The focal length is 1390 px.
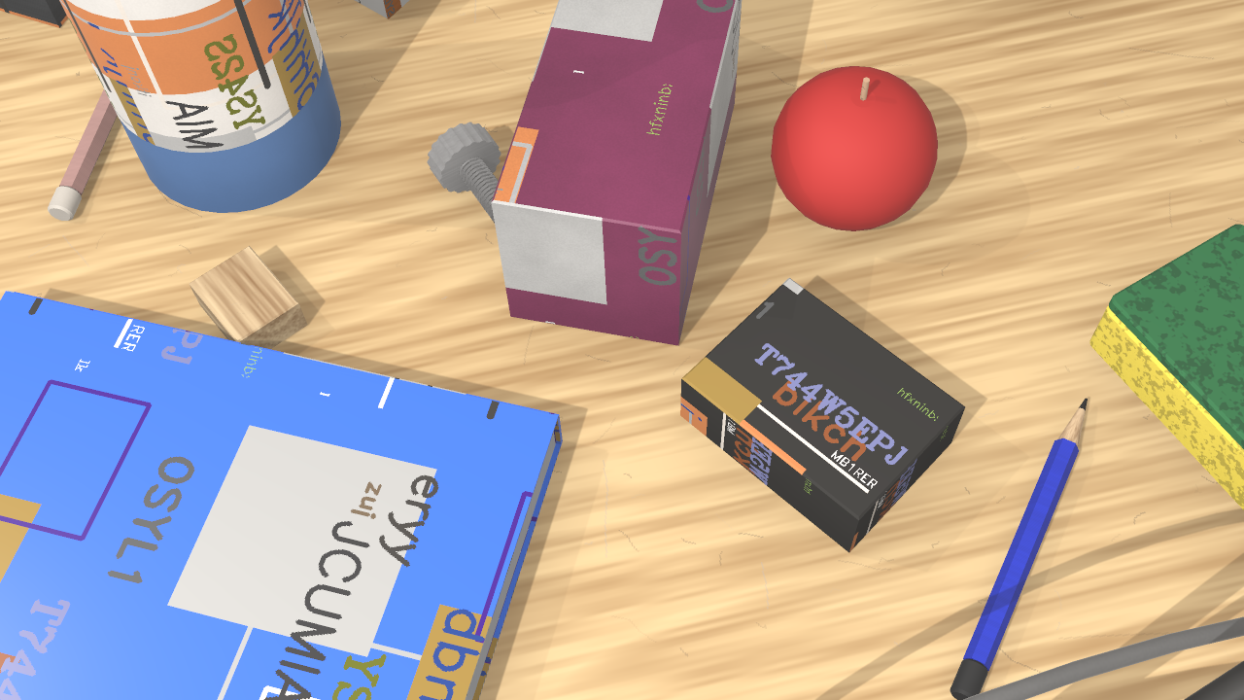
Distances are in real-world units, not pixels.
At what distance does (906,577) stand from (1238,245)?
0.182m

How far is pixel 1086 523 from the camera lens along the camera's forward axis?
505 mm

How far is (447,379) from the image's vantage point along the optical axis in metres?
0.543

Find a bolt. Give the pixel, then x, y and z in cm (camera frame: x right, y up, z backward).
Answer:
(466, 162), at (-6.4, 7.8, -57.4)

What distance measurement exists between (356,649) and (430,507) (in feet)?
0.183

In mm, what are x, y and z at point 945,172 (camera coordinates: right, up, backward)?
(138, 76, -590)

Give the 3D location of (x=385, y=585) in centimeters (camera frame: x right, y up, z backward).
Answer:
(-8.1, -8.1, -47.5)

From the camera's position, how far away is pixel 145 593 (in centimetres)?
47.6

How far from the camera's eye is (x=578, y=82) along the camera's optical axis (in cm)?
51.9

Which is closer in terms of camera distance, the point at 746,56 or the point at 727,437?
the point at 727,437

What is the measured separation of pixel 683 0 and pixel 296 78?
6.16 inches

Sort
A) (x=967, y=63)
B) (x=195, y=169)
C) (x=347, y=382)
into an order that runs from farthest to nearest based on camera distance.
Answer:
(x=967, y=63) > (x=195, y=169) > (x=347, y=382)

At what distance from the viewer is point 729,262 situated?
0.568 metres

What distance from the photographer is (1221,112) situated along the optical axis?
23.77 inches

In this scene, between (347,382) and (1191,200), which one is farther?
(1191,200)

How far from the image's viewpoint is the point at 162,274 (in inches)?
22.51

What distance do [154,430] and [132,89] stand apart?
5.13 inches

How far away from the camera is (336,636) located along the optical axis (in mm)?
466
